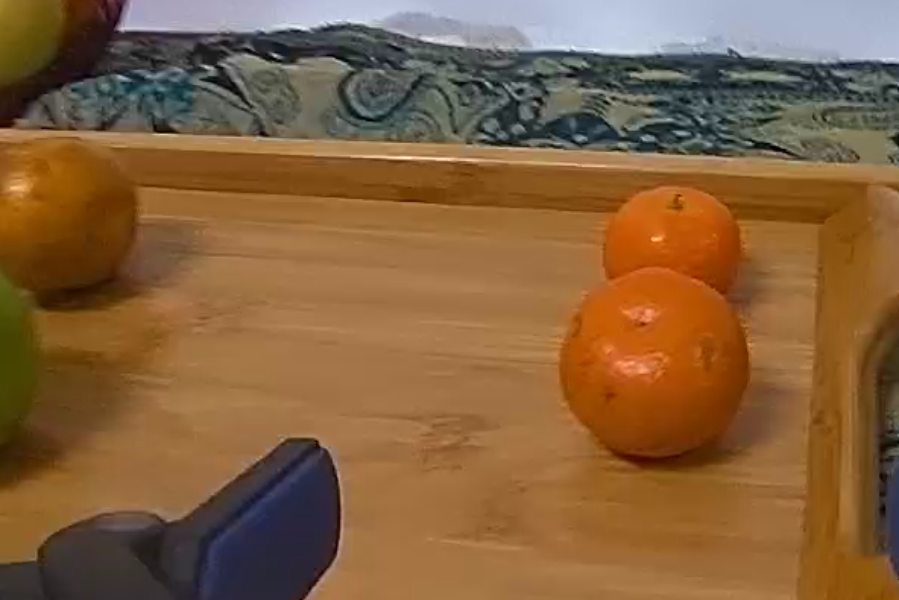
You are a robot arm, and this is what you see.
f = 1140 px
[request] Not the length, the width: how wide is the tangerine at pixel (650, 347)? No need to be exact.
[reply] 0.04 metres, roughly.
[request] Please give distance of the wooden tray at pixel (524, 594) from the tangerine at pixel (650, 347). No need to be exact.
[reply] Best guess: 0.06 metres.
